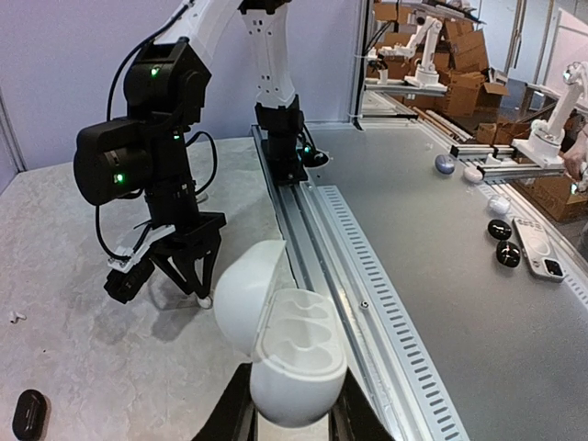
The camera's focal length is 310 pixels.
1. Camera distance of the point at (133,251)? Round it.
28 centimetres.
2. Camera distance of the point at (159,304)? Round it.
38 centimetres.
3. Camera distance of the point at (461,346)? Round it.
33 centimetres.
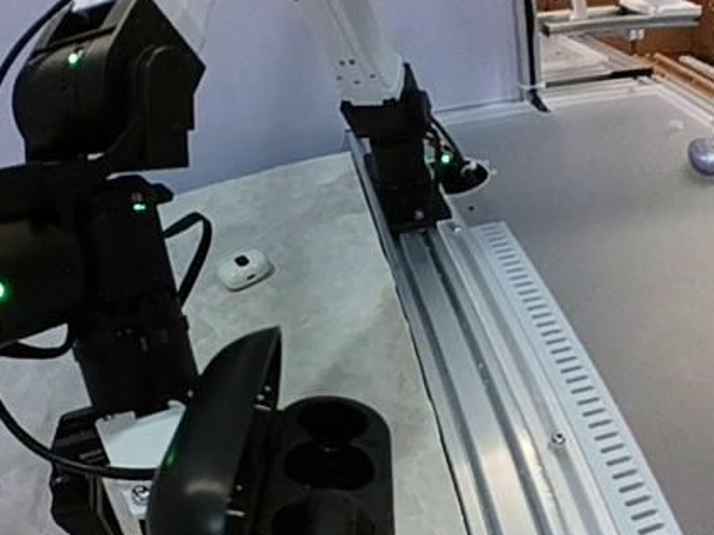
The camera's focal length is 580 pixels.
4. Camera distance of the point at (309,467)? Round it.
11 centimetres.
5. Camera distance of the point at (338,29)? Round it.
48 centimetres.
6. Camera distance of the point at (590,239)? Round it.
55 centimetres.
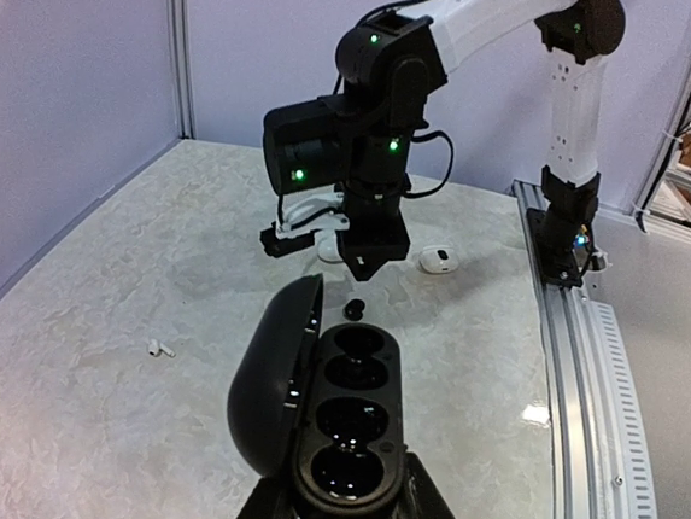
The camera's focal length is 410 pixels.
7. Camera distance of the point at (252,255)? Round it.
54 centimetres.
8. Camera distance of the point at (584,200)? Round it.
51 centimetres.
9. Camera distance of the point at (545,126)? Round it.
70 centimetres.
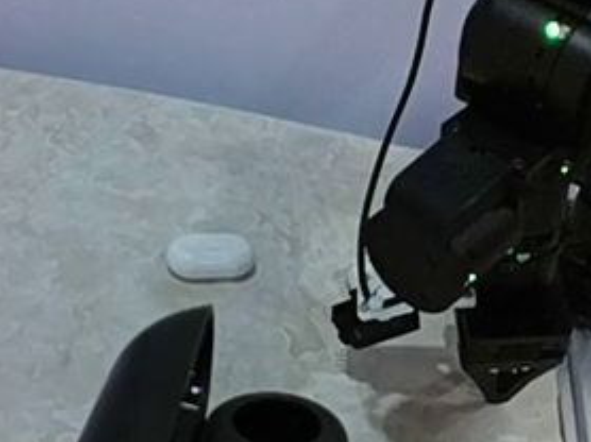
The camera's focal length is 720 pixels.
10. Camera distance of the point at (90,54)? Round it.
85 centimetres.
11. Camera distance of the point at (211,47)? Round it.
82 centimetres.
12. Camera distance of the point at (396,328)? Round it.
44 centimetres.
